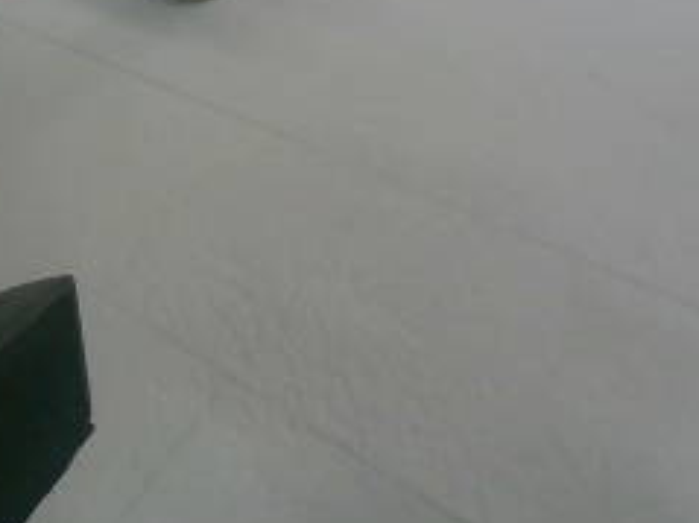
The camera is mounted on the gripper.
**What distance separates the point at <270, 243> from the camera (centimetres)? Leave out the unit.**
22.8

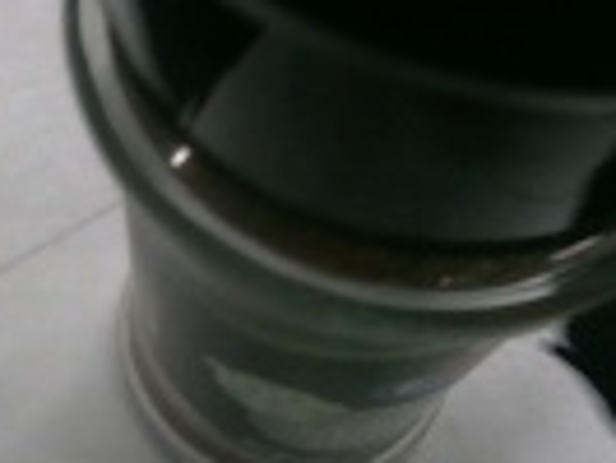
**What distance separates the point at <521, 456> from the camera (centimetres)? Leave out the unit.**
13.3

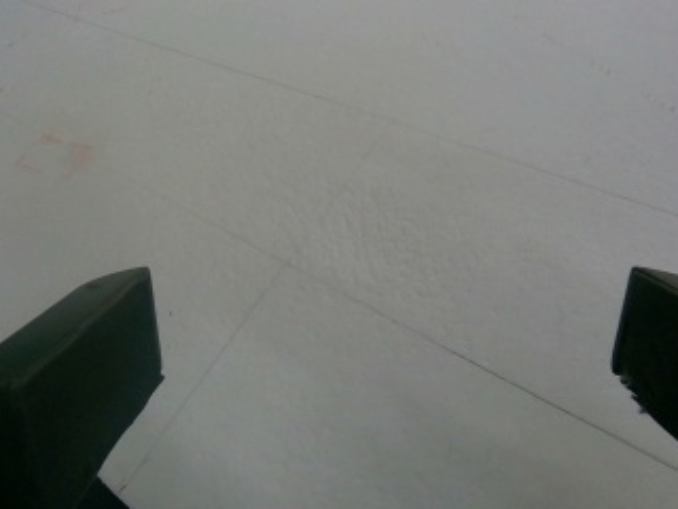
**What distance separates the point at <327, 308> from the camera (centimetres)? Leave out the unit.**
19.3

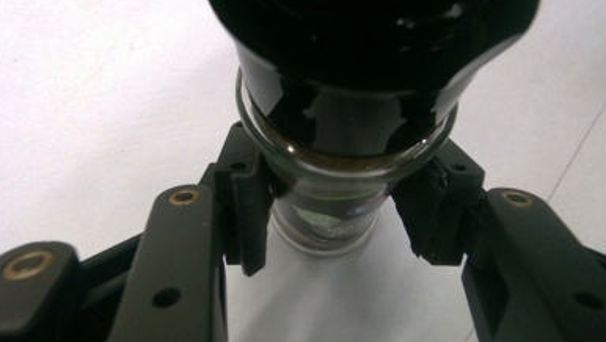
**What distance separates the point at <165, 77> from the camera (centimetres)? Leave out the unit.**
16.4

